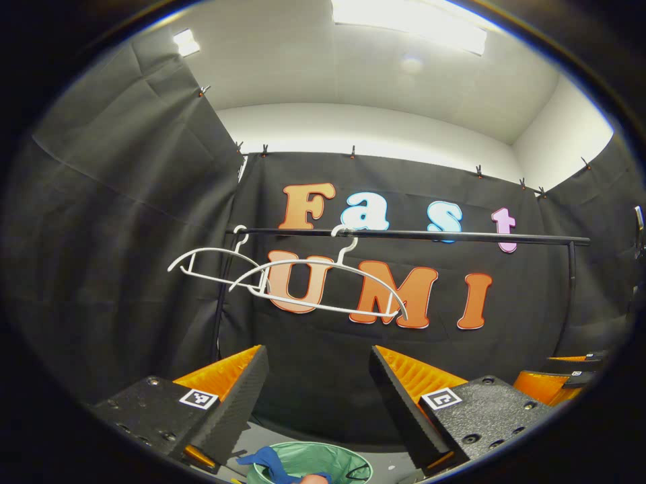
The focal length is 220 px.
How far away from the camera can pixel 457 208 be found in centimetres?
91.3

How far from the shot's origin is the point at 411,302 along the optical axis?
32.56 inches

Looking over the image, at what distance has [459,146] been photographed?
1.64 m

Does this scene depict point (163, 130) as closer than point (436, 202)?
Yes

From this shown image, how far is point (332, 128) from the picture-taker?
5.796 feet

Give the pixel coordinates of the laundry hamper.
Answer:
[333,456]

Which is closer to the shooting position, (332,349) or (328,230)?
(328,230)

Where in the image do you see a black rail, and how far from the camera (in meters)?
[417, 234], 0.375 meters

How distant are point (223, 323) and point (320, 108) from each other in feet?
7.46

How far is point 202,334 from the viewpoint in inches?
33.58

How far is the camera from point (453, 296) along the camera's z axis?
2.642ft

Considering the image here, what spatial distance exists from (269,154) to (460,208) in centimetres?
114.5

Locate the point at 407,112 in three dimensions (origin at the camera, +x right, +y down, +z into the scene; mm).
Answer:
(908, -1584, 1789)

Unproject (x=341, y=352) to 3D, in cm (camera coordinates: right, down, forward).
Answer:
(8.3, 56.1, 84.3)

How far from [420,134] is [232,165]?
68.09 inches

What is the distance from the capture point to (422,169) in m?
1.03

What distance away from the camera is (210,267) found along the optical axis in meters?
0.99

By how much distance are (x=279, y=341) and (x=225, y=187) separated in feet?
3.08

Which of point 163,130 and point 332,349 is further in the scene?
point 332,349
